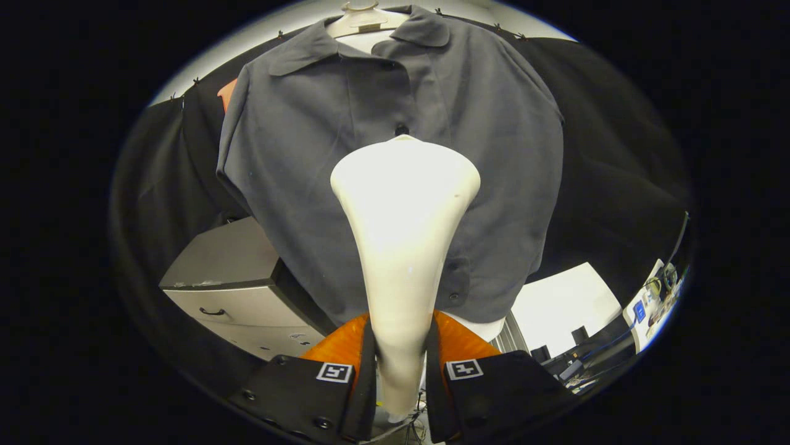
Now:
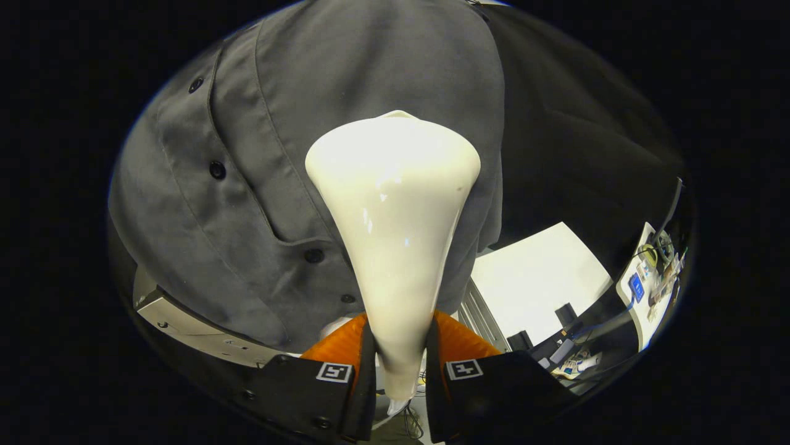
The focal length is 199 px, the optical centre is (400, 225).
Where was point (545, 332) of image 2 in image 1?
[561, 348]
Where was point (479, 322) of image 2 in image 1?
[507, 341]
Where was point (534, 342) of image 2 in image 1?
[551, 356]
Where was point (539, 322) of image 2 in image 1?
[558, 340]
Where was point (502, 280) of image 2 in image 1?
[534, 306]
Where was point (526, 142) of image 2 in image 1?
[566, 189]
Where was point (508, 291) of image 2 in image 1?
[537, 315]
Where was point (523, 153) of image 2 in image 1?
[562, 199]
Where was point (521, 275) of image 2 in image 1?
[549, 304]
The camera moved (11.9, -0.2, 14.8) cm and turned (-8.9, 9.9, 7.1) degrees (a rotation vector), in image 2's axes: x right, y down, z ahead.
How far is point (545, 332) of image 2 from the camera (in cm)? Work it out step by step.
Match in image 1: (561, 348)
Lens distortion: too large to triangulate
Depth by eye ≈ 37.1 cm
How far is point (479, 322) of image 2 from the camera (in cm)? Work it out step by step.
Match in image 1: (507, 341)
Lens distortion: too large to triangulate
Depth by eye ≈ 63.8 cm
